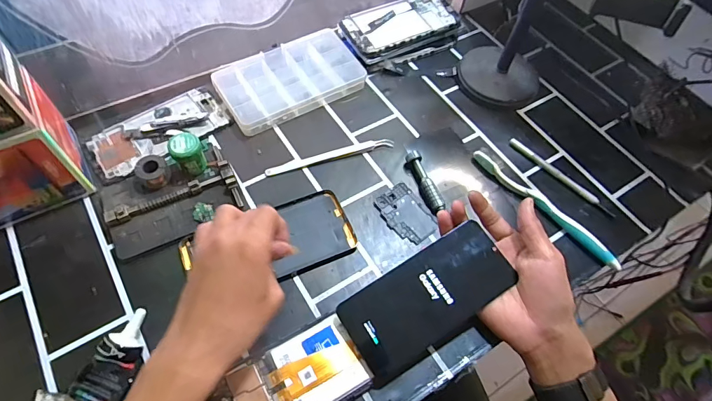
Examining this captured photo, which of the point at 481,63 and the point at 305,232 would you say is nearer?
the point at 305,232

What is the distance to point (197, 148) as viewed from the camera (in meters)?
0.415

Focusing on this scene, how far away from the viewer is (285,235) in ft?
1.127

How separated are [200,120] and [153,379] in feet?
0.996

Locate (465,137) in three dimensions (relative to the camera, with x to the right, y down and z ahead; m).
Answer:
(0.134, -0.077, 0.500)

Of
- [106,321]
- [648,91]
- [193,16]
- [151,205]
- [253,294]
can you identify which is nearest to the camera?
[253,294]

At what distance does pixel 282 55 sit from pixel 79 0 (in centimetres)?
22.1

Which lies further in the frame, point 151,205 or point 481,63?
point 481,63

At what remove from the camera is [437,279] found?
0.374 metres

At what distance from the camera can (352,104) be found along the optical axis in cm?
51.8

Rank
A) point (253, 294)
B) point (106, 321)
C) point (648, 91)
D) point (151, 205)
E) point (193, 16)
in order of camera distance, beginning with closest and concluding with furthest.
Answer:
point (253, 294)
point (106, 321)
point (151, 205)
point (193, 16)
point (648, 91)

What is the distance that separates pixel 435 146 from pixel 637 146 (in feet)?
0.797

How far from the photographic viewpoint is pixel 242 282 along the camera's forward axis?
0.286 metres

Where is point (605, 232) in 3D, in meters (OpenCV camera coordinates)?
(0.273, 0.035, 0.448)

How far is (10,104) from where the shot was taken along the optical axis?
32.1cm

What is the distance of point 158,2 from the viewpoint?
1.377 feet

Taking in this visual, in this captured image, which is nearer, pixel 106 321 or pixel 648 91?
pixel 106 321

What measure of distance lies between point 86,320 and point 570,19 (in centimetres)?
74.0

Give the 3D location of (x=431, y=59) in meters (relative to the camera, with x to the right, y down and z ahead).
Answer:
(0.104, -0.194, 0.568)

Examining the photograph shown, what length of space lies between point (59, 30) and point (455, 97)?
435mm

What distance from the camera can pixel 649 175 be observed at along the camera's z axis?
492 mm

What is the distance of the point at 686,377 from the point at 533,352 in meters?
1.163

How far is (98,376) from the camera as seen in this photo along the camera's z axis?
0.331 metres
